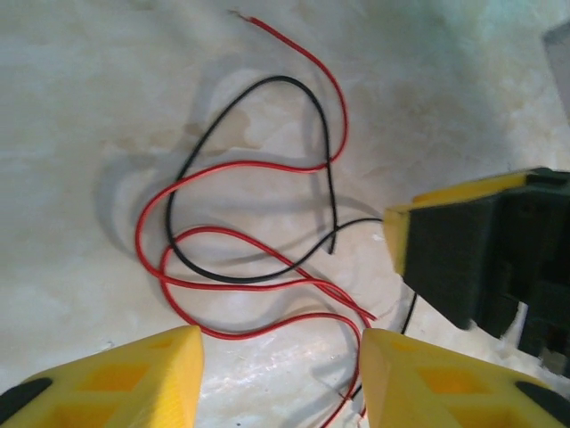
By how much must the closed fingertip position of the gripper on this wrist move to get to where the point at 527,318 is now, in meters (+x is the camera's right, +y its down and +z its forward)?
(0.088, 0.002, 0.029)

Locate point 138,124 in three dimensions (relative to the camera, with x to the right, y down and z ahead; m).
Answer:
(-0.074, -0.049, 0.183)

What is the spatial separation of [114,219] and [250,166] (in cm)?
8.0

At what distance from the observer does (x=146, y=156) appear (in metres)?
0.184

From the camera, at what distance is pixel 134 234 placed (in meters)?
0.176

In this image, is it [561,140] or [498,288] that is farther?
[561,140]

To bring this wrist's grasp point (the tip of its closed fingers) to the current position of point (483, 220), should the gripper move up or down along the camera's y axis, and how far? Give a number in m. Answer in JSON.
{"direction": "up", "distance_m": 0.033}

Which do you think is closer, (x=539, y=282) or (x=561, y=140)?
(x=539, y=282)

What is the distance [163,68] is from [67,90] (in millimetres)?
49

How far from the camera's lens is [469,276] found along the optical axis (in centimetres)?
14.0

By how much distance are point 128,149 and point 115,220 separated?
0.037 meters

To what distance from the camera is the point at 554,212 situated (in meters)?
0.118

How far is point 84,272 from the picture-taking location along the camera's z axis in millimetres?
169

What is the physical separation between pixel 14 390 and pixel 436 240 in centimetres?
14.6

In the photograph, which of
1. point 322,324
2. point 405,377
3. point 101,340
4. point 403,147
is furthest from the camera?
point 403,147

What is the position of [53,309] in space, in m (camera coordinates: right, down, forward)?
(-0.106, 0.044, 0.163)

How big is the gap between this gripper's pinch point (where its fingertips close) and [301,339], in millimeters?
132

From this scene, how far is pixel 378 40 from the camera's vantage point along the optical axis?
258mm

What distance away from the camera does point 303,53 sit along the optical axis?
0.743 feet

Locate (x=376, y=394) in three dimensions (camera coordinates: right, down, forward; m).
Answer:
(0.023, 0.041, 0.081)

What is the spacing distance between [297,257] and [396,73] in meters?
0.161

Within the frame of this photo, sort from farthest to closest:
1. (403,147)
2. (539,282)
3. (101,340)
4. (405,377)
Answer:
(403,147) → (101,340) → (539,282) → (405,377)

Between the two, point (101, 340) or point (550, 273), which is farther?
point (101, 340)

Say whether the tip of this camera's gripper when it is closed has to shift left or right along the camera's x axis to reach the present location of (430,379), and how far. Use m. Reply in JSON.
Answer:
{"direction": "right", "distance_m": 0.029}

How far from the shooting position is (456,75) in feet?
0.962

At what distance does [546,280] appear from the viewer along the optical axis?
0.388ft

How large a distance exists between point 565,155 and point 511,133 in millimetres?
90
